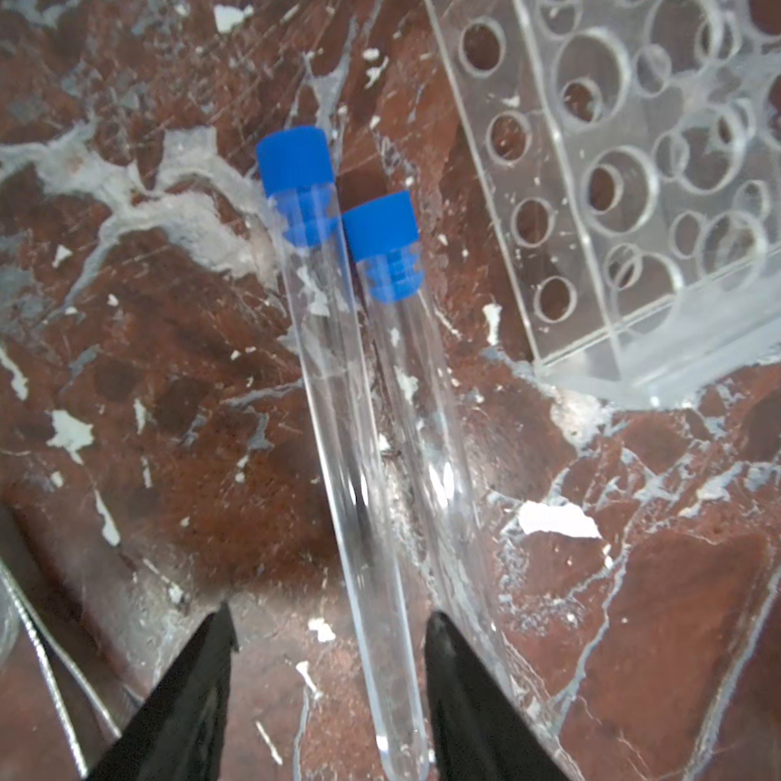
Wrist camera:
I'd like the distance from the camera to the blue cap @ <292, 153>. 9.0 cm.
how wide the blue cap @ <292, 153> is? 1.5 cm.
